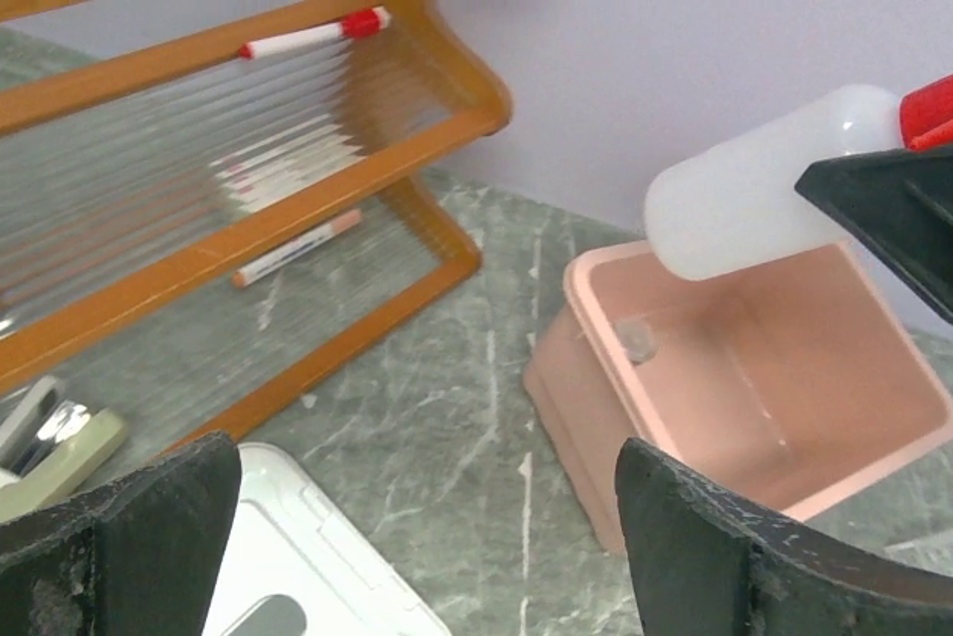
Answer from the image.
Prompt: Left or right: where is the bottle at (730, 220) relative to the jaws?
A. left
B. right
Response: B

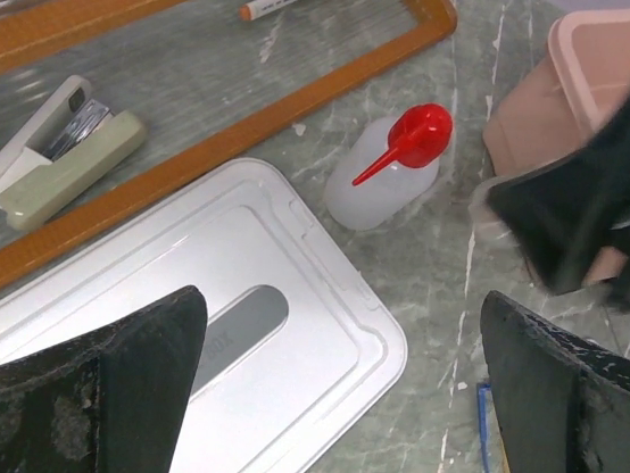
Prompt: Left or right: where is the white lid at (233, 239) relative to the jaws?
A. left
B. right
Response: A

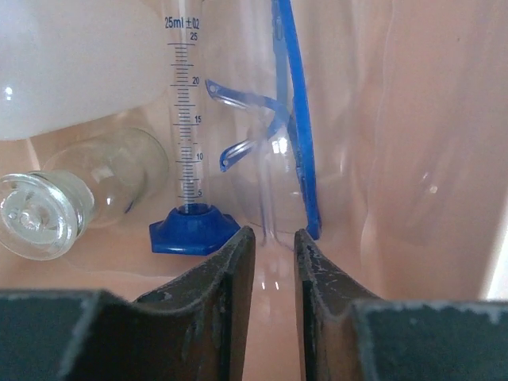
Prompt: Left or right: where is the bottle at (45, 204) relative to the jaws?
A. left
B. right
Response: A

